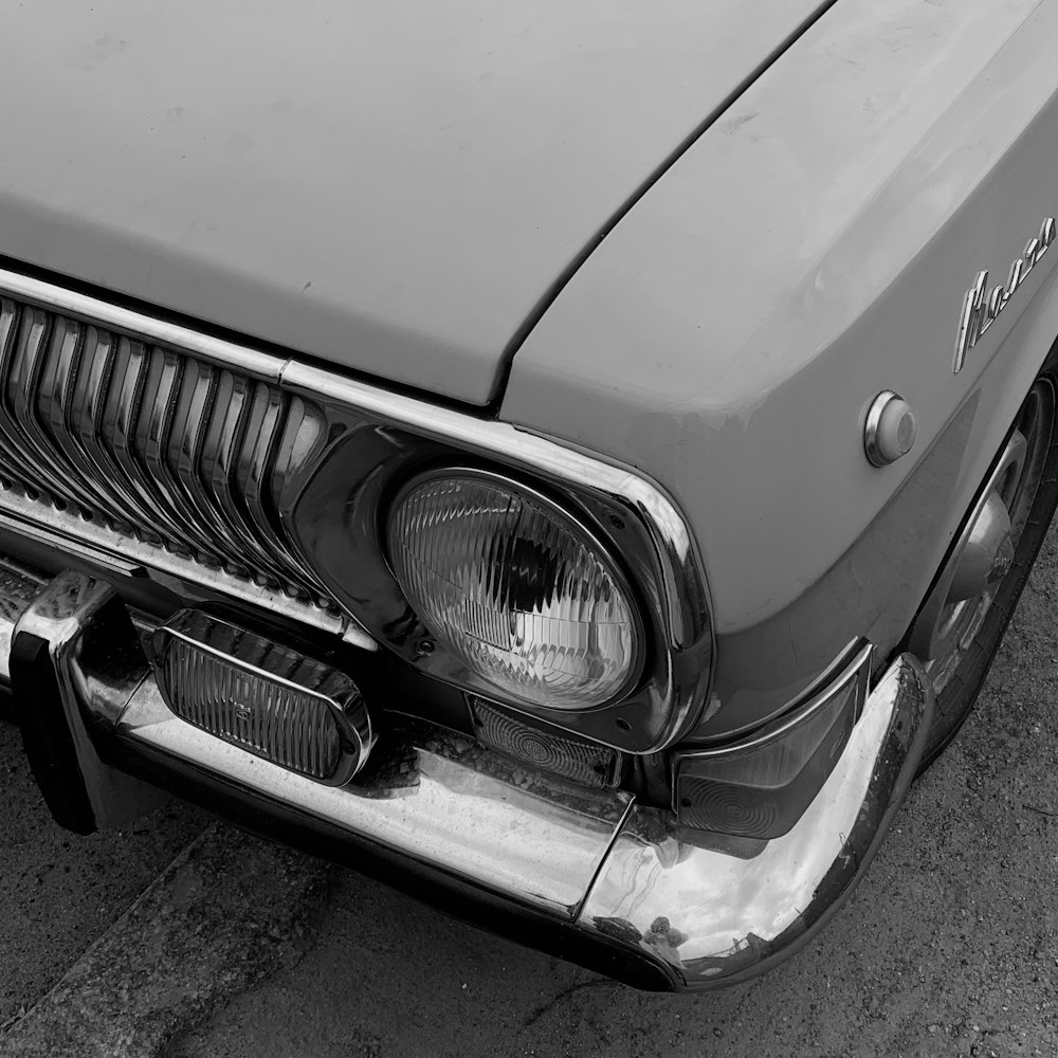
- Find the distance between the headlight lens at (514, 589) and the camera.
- around 100.0 centimetres
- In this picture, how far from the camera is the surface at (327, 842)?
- around 117.7 centimetres
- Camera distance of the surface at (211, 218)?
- around 102.8 centimetres
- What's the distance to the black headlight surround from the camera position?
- around 94.3 centimetres
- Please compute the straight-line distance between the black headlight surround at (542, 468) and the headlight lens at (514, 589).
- around 9.0 centimetres
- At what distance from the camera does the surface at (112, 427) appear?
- around 107.2 centimetres
